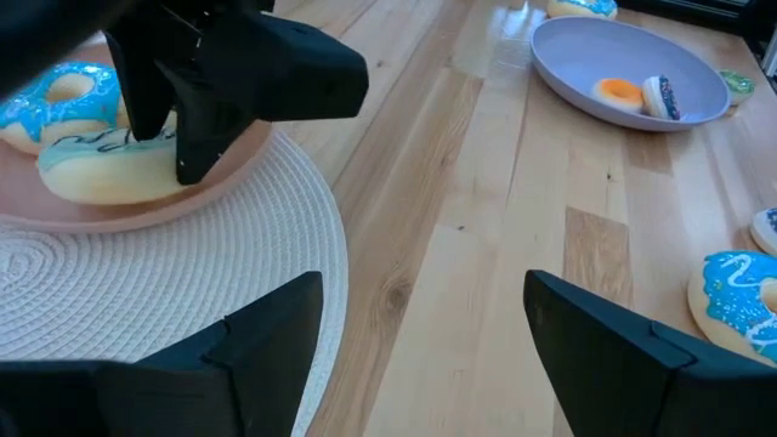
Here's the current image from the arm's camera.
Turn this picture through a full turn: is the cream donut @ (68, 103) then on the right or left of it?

Left.

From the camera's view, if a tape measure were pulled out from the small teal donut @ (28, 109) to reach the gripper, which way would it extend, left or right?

Right.

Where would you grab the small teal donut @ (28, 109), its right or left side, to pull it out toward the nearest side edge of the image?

Left.

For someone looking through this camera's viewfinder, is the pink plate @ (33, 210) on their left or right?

Left.

